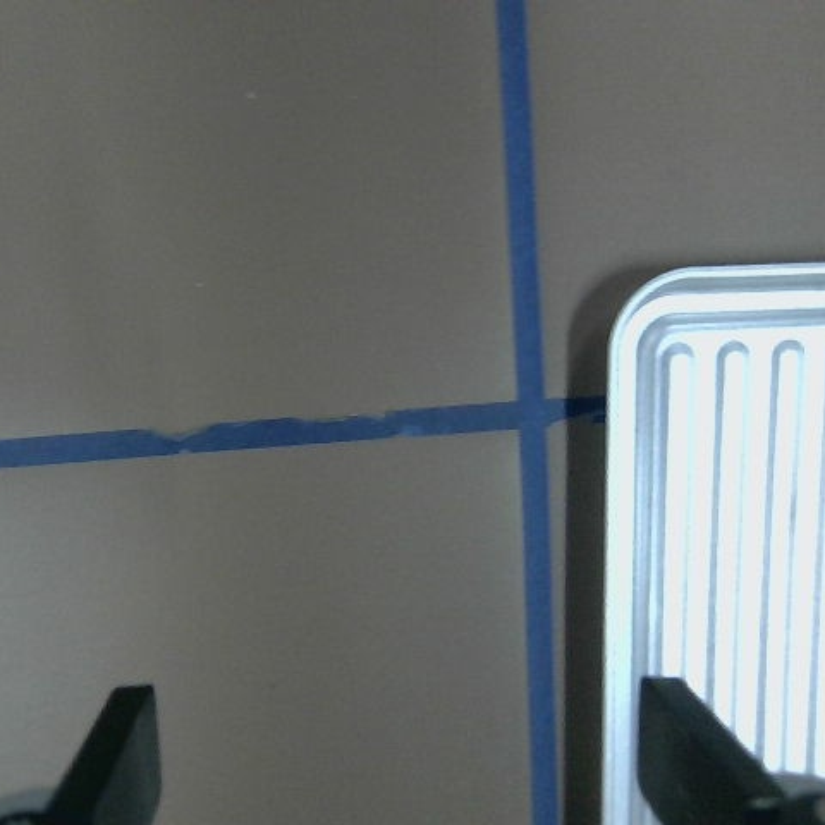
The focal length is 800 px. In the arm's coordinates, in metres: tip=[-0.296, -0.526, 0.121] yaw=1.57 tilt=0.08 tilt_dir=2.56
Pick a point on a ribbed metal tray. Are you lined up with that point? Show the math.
Ribbed metal tray: pixel (745, 368)
Going straight down, the gripper lands at: (352, 556)
Error right in the image ≈ 0.142 m
Error up in the image ≈ 0.064 m
Image right, in the arm's axes = (cos(yaw), sin(yaw)) = (cos(1.57), sin(1.57)) = (0.001, 1.000)
Image up, in the arm's axes = (-sin(yaw), cos(yaw)) = (-1.000, 0.001)
Move = error right × image right + error up × image up = 0.142 × (0.001, 1.000) + 0.064 × (-1.000, 0.001) = (-0.064, 0.142) m
Goal = tip + move = (-0.296, -0.526) + (-0.064, 0.142) = (-0.360, -0.384) m
Distance to move = √((-0.064)² + 0.142²) = 0.156 m
Lined up (within 0.02 m)? 0.156 ≥ 0.02, so no
